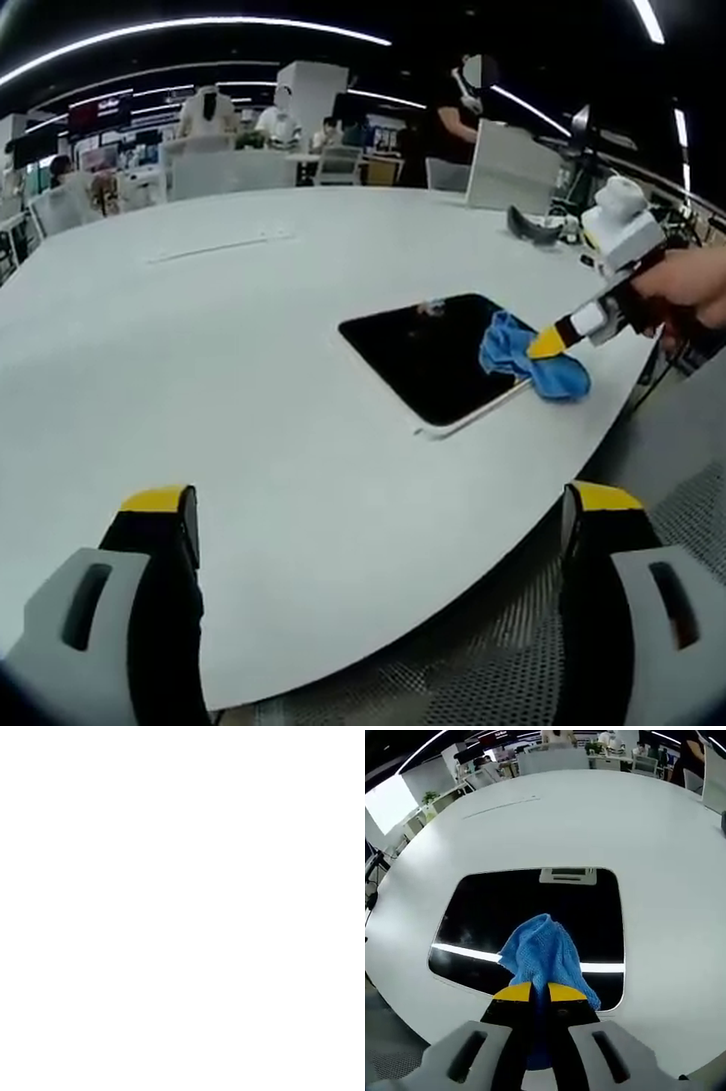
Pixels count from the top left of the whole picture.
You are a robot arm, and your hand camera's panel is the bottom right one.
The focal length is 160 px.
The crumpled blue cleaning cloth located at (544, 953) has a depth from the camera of 11.5 cm.
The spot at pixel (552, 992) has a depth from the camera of 8.9 cm.
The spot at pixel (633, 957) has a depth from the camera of 13.3 cm.
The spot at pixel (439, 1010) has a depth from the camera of 13.2 cm.
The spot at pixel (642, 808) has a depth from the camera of 29.4 cm.
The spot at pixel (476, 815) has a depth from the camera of 43.6 cm.
